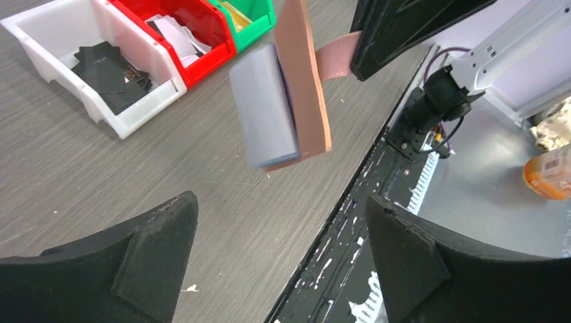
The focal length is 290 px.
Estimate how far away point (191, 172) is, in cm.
42.0
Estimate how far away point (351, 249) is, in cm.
45.2
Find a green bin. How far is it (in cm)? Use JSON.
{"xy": [252, 31], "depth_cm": 52.1}
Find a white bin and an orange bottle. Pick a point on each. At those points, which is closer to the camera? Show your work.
White bin: at (64, 25), depth: about 39.2 cm
Orange bottle: at (548, 167), depth: about 61.8 cm
Comparison: 39.2 < 61.8
Closer: white bin
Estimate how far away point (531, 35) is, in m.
0.38
